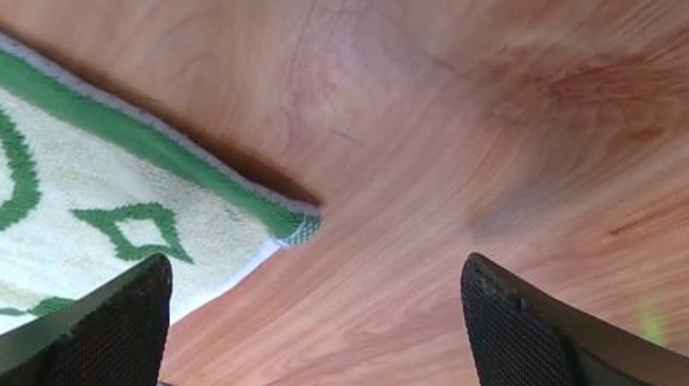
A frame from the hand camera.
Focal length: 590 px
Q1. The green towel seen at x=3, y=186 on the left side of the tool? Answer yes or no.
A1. Yes

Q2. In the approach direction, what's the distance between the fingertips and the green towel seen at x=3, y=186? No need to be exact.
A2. 3 centimeters forward.

